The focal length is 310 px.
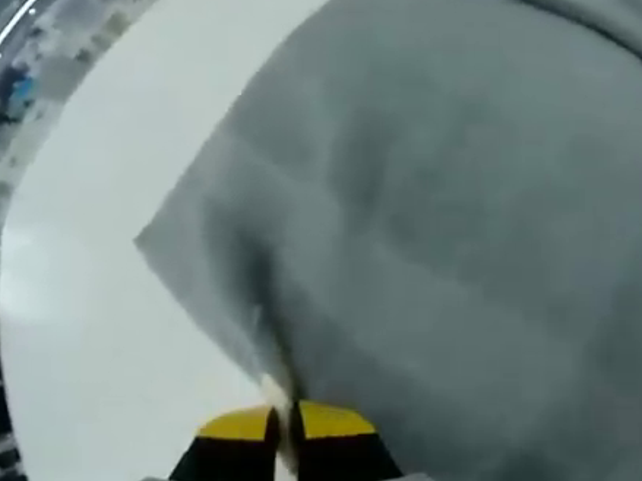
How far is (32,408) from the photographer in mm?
175

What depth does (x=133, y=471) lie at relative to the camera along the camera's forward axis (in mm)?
114

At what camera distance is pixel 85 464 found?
0.398 ft

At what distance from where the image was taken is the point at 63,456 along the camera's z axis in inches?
5.06

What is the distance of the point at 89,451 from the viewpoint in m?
0.13

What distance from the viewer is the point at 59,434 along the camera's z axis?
0.472 ft

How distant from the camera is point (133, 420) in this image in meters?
0.14
